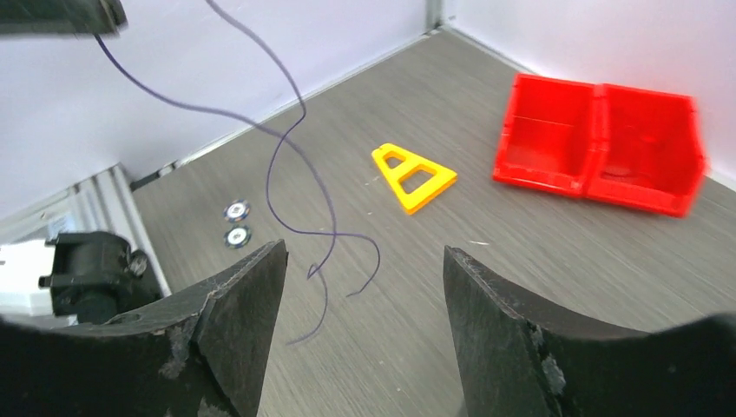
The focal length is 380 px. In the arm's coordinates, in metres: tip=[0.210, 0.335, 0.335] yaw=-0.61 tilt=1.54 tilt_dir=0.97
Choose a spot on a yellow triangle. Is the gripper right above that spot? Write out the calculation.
Yellow triangle: pixel (415, 164)
Spot straight below the gripper: (397, 407)
Error right in the image ~ 0.041 m
Error up in the image ~ 0.331 m
Image right, in the arm's axes = (cos(yaw), sin(yaw)) = (cos(-0.61), sin(-0.61)) = (0.820, -0.573)
Image up, in the arm's axes = (-sin(yaw), cos(yaw)) = (0.573, 0.820)
Move = error right * image right + error up * image up = 0.041 * (0.820, -0.573) + 0.331 * (0.573, 0.820) = (0.223, 0.248) m
New position = tip + move = (0.210, 0.335) + (0.223, 0.248) = (0.433, 0.583) m
Distance to move = sqrt(0.223**2 + 0.248**2) = 0.334 m
Lined up (within 0.02 m)? 0.334 >= 0.02, so no
